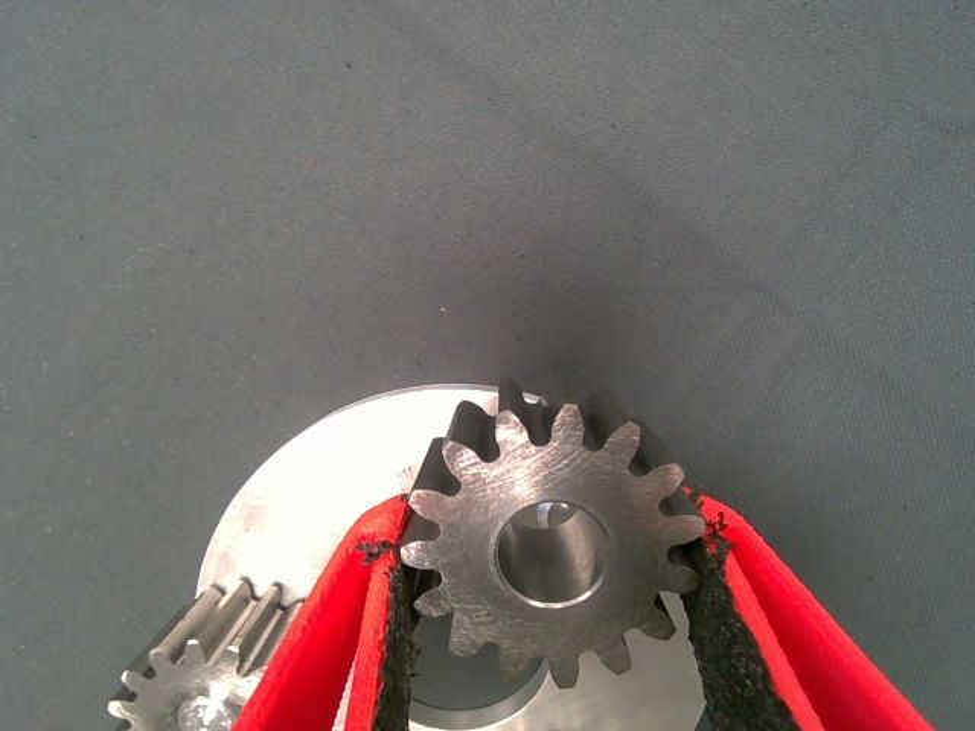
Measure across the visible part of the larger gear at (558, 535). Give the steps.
Physical span ~ 3.9 cm
Edge pixels: (412, 493), (696, 576)
Apparent span = sqrt((696 - 412)**2 + (576 - 493)**2) = 296 px
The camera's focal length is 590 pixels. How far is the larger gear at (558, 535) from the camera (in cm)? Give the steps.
Distance = focal length * physical span / apparent span = 590 * 3.9 / 296 = 7.8 cm
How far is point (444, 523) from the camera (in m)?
0.08
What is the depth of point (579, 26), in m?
0.13
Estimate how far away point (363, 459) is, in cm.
14.3
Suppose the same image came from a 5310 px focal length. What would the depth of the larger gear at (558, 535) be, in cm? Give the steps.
Distance = focal length * physical span / apparent span = 5310 * 3.9 / 296 = 70.0 cm
